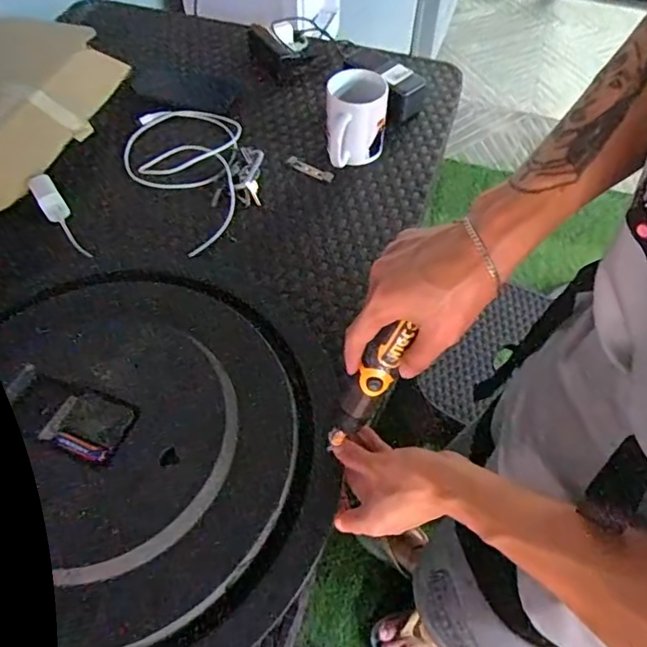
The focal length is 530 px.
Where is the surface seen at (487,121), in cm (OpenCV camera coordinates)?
(48.5, -59.8, 156.8)

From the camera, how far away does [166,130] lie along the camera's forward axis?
2.531ft

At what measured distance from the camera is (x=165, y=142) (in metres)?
0.757

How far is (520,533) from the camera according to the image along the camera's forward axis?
33.7 centimetres

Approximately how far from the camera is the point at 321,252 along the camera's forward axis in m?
0.665

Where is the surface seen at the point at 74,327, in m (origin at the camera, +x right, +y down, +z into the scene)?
(-0.256, 0.004, 0.544)

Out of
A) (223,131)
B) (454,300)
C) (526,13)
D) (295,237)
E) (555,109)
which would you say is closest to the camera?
(454,300)

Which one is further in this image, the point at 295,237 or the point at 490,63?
the point at 490,63

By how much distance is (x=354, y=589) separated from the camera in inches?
41.80

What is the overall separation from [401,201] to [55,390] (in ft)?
1.564

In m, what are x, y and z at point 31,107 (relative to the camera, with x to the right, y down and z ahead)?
(-0.376, -0.278, 0.682)

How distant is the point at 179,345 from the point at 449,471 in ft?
0.988

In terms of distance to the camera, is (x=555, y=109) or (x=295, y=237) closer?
(x=295, y=237)

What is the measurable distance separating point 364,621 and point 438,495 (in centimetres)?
77.6

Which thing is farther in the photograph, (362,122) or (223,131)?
(223,131)

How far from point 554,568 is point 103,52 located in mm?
833

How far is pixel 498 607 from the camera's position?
48.7cm

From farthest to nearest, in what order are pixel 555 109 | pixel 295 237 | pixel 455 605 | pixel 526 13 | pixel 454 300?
pixel 526 13 → pixel 555 109 → pixel 295 237 → pixel 455 605 → pixel 454 300

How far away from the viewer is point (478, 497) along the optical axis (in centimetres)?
36.8

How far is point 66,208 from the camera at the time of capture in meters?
0.665

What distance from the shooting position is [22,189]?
0.657 m

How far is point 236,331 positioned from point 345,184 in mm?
287

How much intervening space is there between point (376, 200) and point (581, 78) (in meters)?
1.245
